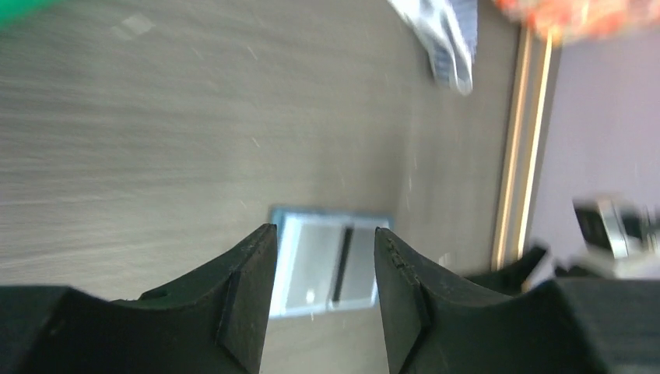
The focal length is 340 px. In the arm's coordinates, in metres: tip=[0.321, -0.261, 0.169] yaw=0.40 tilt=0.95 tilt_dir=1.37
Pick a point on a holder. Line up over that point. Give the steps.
Holder: pixel (331, 265)
Going straight down, the gripper lands at: (211, 191)
Error right in the image ≈ 0.114 m
Error up in the image ≈ -0.084 m
Image right, in the arm's axes = (cos(yaw), sin(yaw)) = (cos(0.40), sin(0.40)) = (0.921, 0.389)
Image up, in the arm's axes = (-sin(yaw), cos(yaw)) = (-0.389, 0.921)
Move = error right × image right + error up × image up = 0.114 × (0.921, 0.389) + (-0.084) × (-0.389, 0.921) = (0.138, -0.033) m
Target = tip + move = (0.321, -0.261) + (0.138, -0.033) = (0.459, -0.294) m
Distance to move = √(0.138² + (-0.033)²) = 0.142 m
Lined up before the move (within 0.02 m)? 0.142 ≥ 0.02, so no
